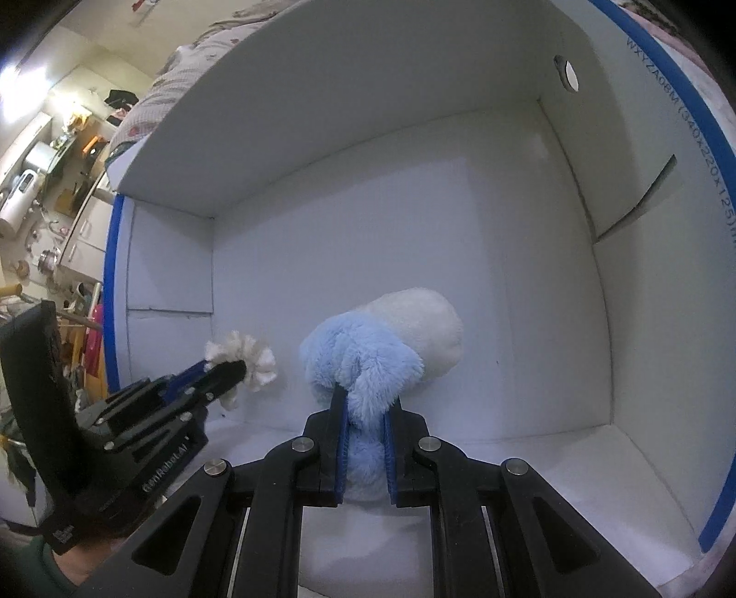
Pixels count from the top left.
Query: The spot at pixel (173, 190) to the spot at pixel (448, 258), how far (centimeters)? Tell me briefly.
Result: I'd say 23.7 centimetres.
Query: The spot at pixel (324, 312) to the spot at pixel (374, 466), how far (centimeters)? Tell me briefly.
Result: I'd say 11.5 centimetres.
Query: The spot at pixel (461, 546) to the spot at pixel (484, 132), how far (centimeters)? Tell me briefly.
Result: I'd say 20.3 centimetres.
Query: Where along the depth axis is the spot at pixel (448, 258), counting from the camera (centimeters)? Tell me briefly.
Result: It's roughly 15.6 centimetres from the lens.
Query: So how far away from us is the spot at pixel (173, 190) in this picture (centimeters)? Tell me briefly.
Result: Approximately 19.2 centimetres.
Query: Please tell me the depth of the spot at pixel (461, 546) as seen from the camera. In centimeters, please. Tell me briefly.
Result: Depth: 4.2 centimetres.
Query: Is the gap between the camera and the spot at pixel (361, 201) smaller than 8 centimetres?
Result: No
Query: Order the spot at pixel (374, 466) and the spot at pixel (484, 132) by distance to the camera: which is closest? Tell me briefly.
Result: It looks like the spot at pixel (374, 466) is nearer.
